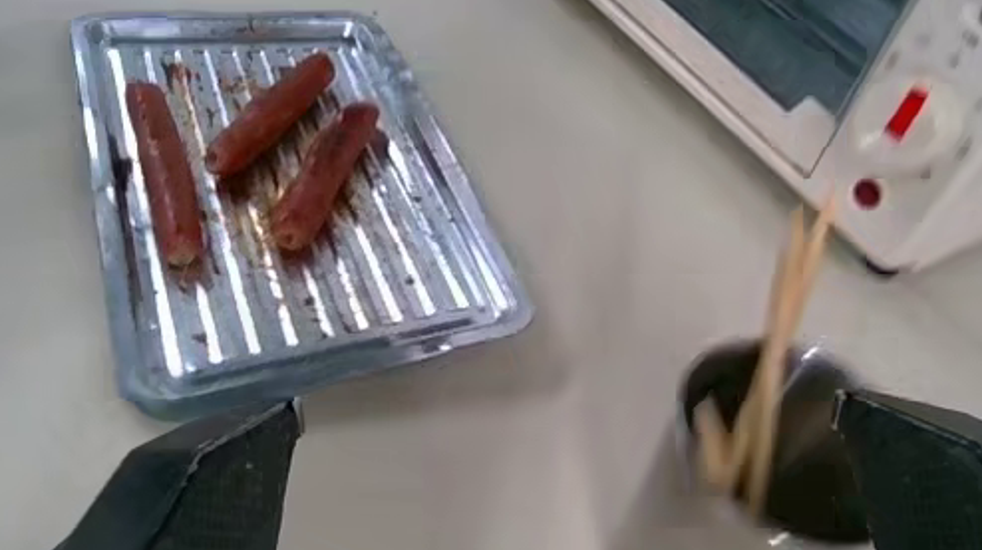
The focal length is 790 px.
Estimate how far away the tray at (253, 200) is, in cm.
31.8
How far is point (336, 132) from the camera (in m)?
0.34
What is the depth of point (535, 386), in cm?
29.7
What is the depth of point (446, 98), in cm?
40.4
